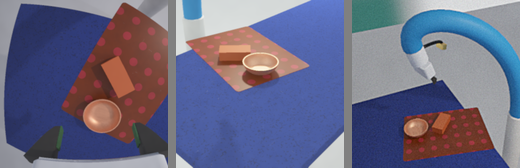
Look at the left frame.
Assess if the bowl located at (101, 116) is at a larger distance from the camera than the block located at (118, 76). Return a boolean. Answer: true
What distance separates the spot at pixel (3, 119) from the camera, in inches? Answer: 63.8 inches
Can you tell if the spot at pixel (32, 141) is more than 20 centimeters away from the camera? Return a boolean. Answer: true
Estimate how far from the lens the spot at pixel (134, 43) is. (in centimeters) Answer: 33.2 centimeters
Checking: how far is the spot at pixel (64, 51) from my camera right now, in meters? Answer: 0.367 meters
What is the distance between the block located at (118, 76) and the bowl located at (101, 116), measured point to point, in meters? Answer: 0.137 meters
